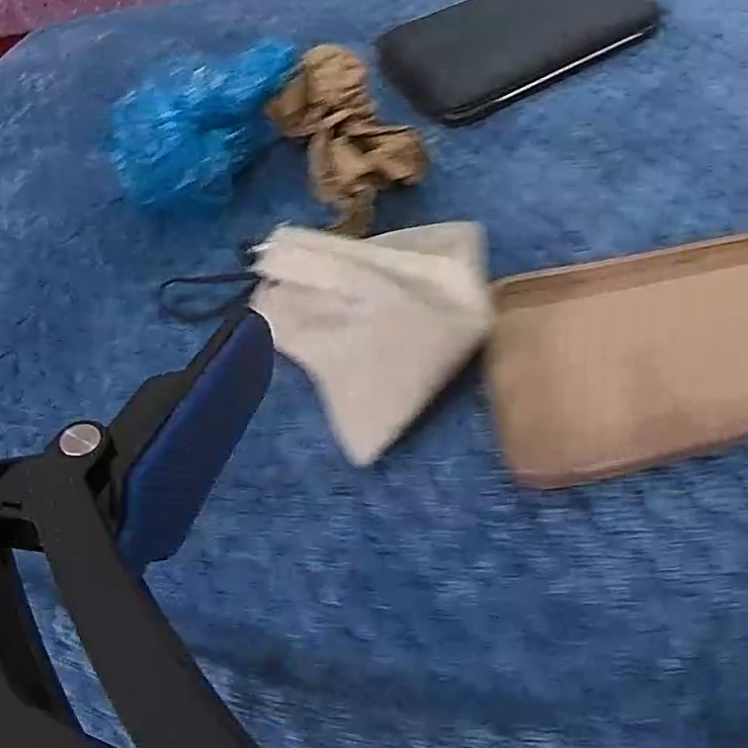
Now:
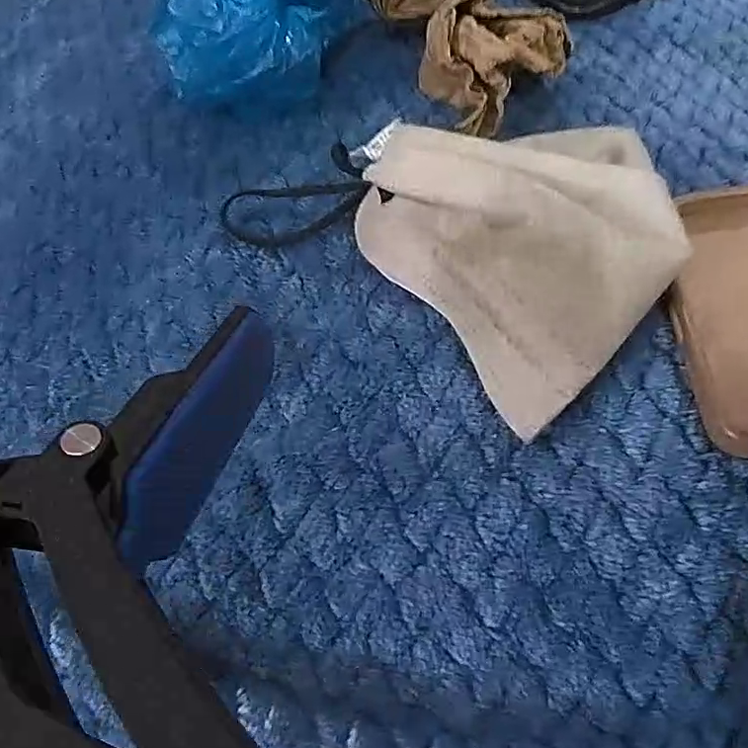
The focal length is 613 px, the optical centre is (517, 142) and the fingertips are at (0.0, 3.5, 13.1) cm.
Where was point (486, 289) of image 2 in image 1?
[339, 354]
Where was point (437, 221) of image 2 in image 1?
[307, 302]
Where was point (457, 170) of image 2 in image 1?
[320, 262]
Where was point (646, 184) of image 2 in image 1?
[464, 270]
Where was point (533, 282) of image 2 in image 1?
[372, 348]
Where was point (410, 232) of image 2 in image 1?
[288, 311]
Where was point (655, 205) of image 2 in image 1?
[470, 287]
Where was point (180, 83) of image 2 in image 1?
[127, 192]
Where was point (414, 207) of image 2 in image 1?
[292, 291]
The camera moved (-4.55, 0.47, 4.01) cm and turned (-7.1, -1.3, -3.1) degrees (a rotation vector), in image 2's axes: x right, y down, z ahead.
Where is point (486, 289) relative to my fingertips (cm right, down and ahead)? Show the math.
In image 1: (339, 354)
Lens distortion: too large to triangulate
Depth by eye ~ 14.0 cm
Right of the camera = (x - centre x) * depth / focal length = (486 - 517) * 14.0 / 613 = -0.7 cm
Down from the camera = (y - centre y) * depth / focal length = (289 - 142) * 14.0 / 613 = 3.4 cm
Offset = (right, down, depth) - fingertips = (-0.7, 3.4, 14.0) - (0.0, 3.5, 13.1) = (-0.7, -0.1, 0.9) cm
If I closed now, would that point be between the fingertips? maybe
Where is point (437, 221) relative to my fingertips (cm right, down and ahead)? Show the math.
In image 1: (307, 302)
Lens distortion: too large to triangulate
Depth by eye ~ 15.0 cm
Right of the camera = (x - centre x) * depth / focal length = (437 - 517) * 15.0 / 613 = -2.0 cm
Down from the camera = (y - centre y) * depth / focal length = (221 - 142) * 15.0 / 613 = 1.9 cm
Offset = (right, down, depth) - fingertips = (-2.0, 1.9, 15.0) - (0.0, 3.5, 13.1) = (-2.0, -1.6, 1.9) cm
If I closed now, would that point be between the fingertips? no
